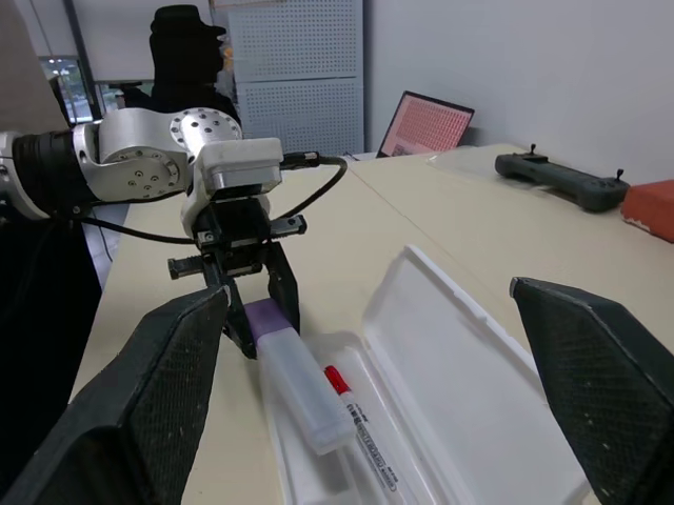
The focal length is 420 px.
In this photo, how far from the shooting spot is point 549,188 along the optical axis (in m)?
0.691

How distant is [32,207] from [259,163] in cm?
18.2

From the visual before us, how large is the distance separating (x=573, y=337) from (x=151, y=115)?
0.307 m

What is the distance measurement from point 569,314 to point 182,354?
2.84 inches

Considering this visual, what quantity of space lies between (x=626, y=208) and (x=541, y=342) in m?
0.603

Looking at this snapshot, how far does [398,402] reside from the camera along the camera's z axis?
0.970ft

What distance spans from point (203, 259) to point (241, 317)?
54 millimetres

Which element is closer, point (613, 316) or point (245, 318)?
point (613, 316)

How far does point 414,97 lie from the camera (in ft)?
4.017

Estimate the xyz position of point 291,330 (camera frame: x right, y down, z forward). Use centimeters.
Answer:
(-2.7, 5.0, 26.6)

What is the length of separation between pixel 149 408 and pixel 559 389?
0.075 metres

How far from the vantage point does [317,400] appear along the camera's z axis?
0.738 feet

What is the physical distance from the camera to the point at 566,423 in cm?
8.0

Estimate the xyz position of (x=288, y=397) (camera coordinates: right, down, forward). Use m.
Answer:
(-0.026, 0.081, 0.232)

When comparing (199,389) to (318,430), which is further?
(318,430)

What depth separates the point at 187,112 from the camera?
0.311 m

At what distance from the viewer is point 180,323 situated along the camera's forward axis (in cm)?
7.4

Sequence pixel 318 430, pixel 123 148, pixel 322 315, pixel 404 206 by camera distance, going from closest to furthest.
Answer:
pixel 318 430, pixel 123 148, pixel 322 315, pixel 404 206

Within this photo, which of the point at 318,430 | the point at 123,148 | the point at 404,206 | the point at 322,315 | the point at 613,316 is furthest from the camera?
the point at 404,206

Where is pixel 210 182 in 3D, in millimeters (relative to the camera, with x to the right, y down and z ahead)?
(-72, -41, 240)

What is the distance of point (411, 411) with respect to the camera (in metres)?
0.284

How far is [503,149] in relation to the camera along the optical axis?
87.7 centimetres

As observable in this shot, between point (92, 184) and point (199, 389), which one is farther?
point (92, 184)
